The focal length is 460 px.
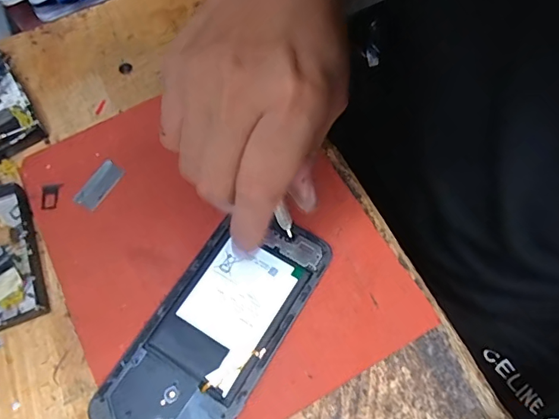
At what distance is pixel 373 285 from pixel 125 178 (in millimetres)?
192

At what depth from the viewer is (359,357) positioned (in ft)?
0.940

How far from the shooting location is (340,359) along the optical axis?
0.286m

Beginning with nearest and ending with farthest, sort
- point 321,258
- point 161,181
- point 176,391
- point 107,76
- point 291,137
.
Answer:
point 291,137 < point 176,391 < point 321,258 < point 161,181 < point 107,76

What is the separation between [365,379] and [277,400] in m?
0.056

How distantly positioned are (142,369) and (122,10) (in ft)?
1.012

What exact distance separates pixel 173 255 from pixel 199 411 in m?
0.101

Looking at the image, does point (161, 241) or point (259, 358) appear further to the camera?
point (161, 241)

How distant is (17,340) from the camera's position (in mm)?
303

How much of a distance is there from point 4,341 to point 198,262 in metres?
0.133

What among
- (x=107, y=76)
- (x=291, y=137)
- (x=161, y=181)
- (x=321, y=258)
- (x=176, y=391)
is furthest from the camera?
(x=107, y=76)

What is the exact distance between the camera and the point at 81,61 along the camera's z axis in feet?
1.283

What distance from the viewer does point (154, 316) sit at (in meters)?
0.293

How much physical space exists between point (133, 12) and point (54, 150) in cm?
14.7

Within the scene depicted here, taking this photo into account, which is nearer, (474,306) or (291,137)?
(291,137)

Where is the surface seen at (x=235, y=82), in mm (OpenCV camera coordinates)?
(-18, -53, 196)

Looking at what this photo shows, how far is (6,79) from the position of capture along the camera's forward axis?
1.234ft

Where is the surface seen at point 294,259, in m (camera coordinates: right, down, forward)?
(0.010, 0.032, 0.303)

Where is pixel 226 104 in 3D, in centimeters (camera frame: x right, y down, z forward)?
(-2.3, -4.5, 20.0)

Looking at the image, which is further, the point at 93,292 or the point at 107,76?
the point at 107,76

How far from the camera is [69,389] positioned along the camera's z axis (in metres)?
0.290

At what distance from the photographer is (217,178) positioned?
8.43 inches

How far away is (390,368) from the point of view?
0.286 meters
